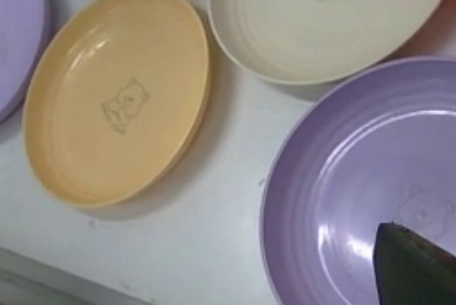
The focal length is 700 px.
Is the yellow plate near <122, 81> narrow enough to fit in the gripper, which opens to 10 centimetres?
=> nope
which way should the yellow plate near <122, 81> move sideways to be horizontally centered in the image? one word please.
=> right
